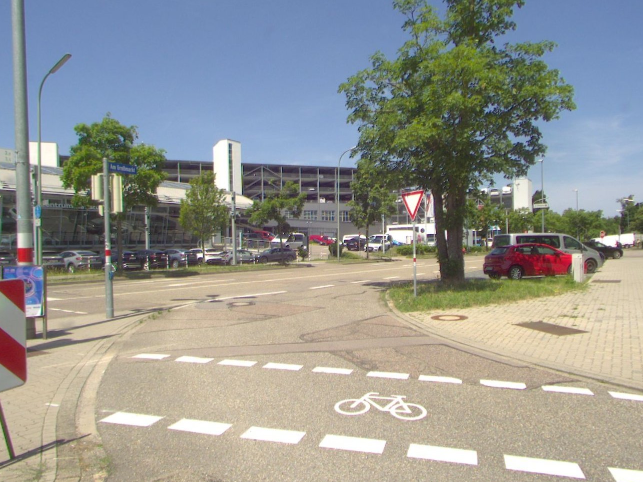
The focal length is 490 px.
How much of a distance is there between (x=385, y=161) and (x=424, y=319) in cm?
697

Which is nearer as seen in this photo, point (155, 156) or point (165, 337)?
point (165, 337)

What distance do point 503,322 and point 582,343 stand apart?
208 cm

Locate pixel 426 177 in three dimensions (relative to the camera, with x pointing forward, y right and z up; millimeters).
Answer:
(16833, 3584, 2068)

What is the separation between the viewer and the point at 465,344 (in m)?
8.17

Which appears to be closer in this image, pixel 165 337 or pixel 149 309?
pixel 165 337

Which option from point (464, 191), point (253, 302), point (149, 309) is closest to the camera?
point (149, 309)

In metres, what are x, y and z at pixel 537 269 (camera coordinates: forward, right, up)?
(19.47, 8.53, -1.11)

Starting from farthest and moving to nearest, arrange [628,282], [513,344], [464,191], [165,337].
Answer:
[628,282], [464,191], [165,337], [513,344]

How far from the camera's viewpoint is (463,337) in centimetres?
872

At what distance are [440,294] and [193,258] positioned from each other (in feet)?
90.4

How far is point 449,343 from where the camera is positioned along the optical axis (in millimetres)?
8252

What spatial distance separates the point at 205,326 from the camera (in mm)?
9792

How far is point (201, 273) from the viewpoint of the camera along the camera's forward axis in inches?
1108

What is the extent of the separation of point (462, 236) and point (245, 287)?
27.6 feet

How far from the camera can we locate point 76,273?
90.0ft

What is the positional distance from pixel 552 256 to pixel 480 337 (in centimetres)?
1293

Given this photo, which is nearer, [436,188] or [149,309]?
[149,309]

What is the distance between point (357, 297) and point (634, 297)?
7.45 m

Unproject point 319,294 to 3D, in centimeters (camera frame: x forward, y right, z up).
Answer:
(1634, -8, -172)

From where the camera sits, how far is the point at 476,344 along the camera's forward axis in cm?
811

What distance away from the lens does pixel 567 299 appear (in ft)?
42.1

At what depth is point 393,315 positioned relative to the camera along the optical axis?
11.5 meters
